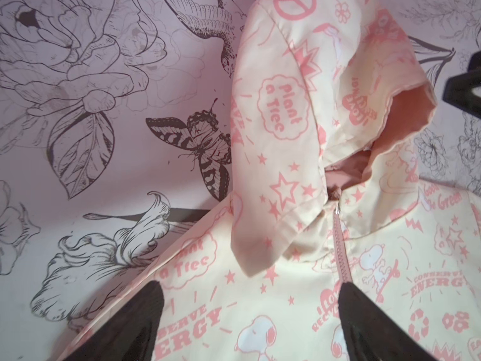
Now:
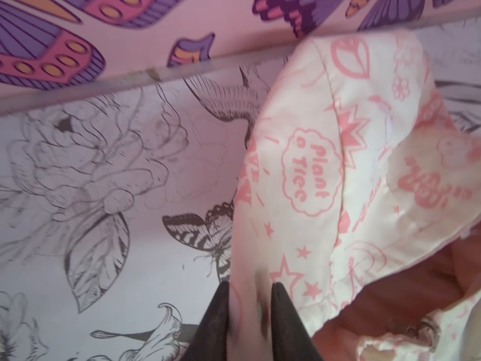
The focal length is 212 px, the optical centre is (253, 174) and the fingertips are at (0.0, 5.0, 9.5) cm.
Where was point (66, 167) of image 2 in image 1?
[37, 63]
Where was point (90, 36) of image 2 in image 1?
out of view
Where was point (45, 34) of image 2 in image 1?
out of view
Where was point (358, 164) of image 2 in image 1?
[318, 87]
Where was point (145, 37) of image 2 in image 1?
out of view
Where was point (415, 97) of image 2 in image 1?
[357, 17]
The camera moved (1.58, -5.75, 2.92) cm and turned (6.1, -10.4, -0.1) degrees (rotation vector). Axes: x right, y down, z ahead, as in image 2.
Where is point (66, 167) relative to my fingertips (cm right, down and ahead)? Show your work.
In image 1: (37, 63)
Lens distortion: small, but non-square pixels can throw off triangulation
Estimated depth ≈ 17.3 cm
Right of the camera = (x - centre x) × depth / focal length = (66 - 253) × 17.3 / 212 = -15.3 cm
Down from the camera = (y - centre y) × depth / focal length = (167 - 174) × 17.3 / 212 = -0.6 cm
Offset = (right, down, depth) - fingertips = (-15.3, -0.6, 17.3) - (0.0, 5.0, 9.5) = (-15.3, -5.6, 7.8) cm
Between the fingers? no
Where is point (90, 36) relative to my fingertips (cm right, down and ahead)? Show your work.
In image 1: out of view, so can't triangulate
Estimated depth ≈ 17.7 cm
Right of the camera ≈ -13.7 cm
Down from the camera ≈ -10.9 cm
Offset = (right, down, depth) - fingertips = (-13.7, -10.9, 17.7) - (0.0, 5.0, 9.5) = (-13.7, -15.9, 8.2) cm
Between the fingers? no
